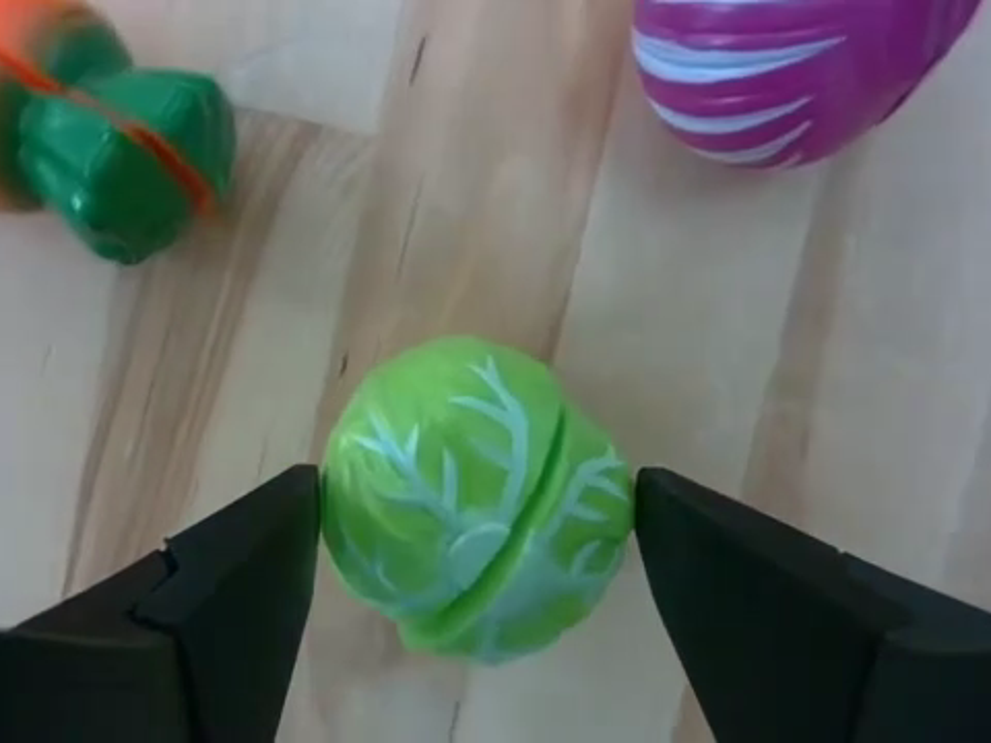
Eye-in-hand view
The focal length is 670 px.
(1) If the wrist camera rolled 180 degrees about its lens axis, on which side of the magenta white-striped ball located at (777, 75) would the green cabbage-like ball located at (475, 477) appear, right or left?
Solution: Right.
(2) If you packed items into a bag while scanning the picture left to right, would the green cabbage-like ball located at (475, 477) go in after the magenta white-striped ball located at (777, 75)?
Solution: No.
